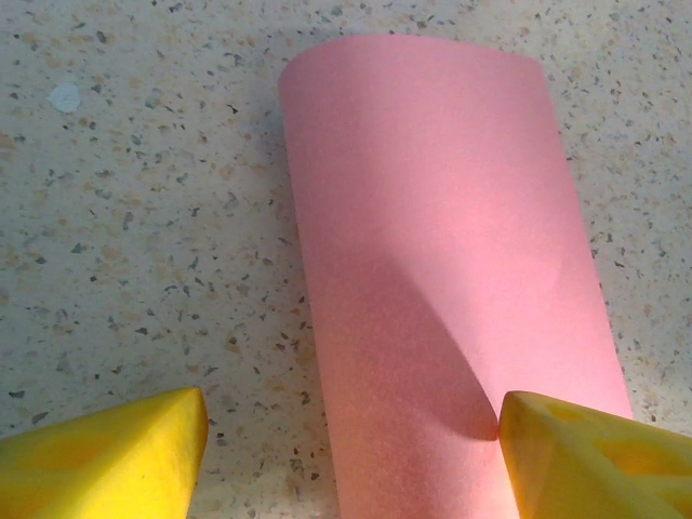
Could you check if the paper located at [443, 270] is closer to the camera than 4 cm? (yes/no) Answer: No
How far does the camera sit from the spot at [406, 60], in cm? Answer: 10.1
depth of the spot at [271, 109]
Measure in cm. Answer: 12.5
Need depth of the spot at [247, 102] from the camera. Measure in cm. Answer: 12.3
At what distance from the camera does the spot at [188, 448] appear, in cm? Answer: 8.7
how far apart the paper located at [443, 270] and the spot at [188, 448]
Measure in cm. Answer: 6.6
